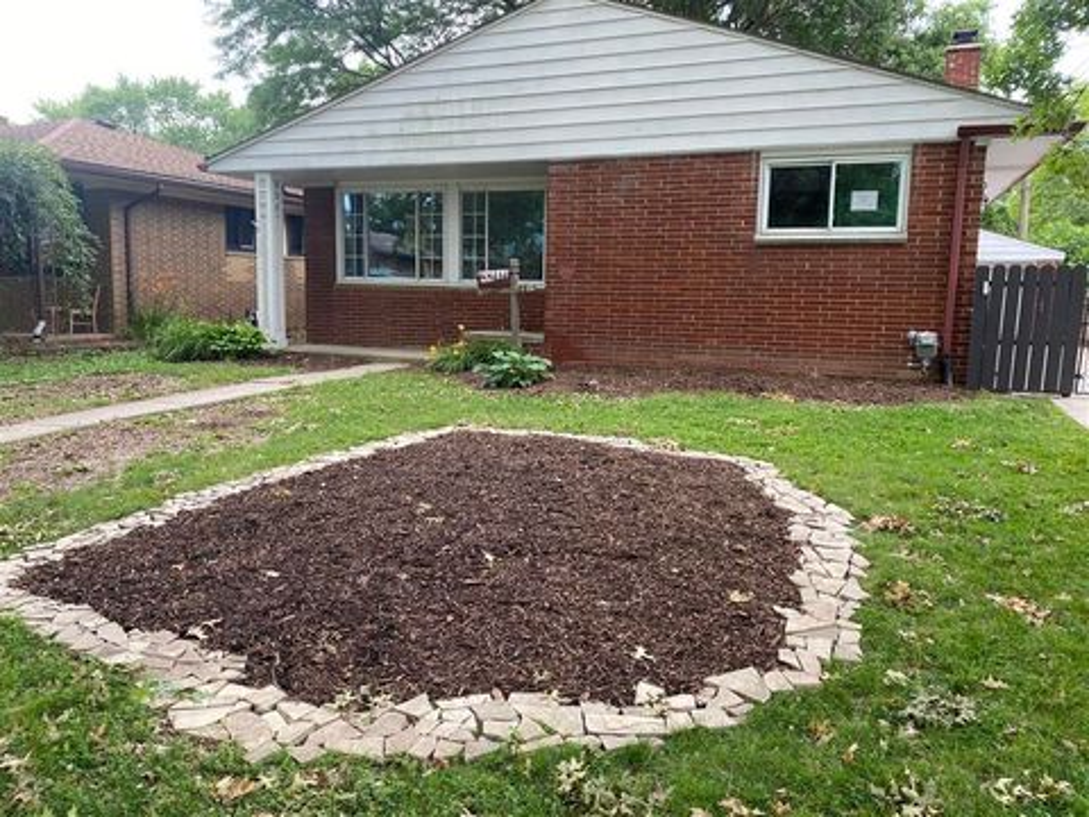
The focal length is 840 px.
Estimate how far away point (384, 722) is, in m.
2.686
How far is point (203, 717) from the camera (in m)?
2.754
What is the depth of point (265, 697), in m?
2.865
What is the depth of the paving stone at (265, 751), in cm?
254.1
